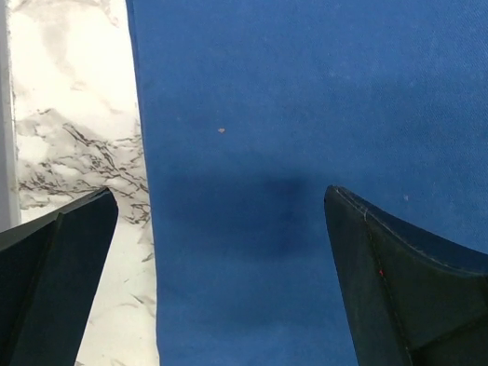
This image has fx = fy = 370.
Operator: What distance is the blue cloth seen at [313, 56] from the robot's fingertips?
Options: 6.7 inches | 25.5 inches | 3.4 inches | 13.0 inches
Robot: 3.4 inches
